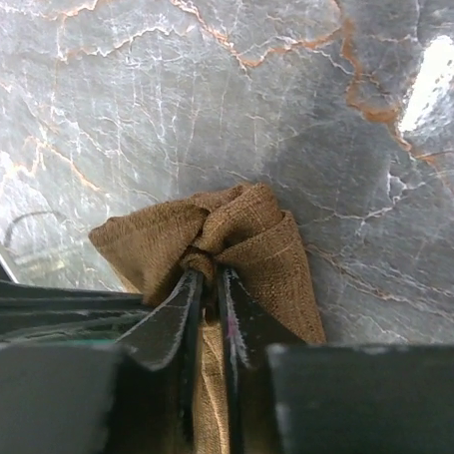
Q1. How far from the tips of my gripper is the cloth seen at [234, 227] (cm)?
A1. 2.8 cm.

